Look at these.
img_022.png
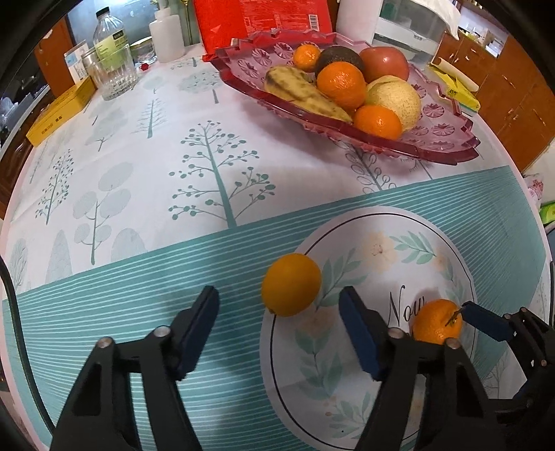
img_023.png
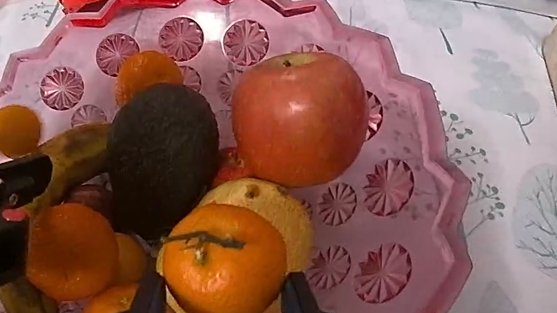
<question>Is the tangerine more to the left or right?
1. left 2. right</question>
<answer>1</answer>
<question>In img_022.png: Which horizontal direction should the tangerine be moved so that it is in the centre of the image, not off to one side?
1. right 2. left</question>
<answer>2</answer>
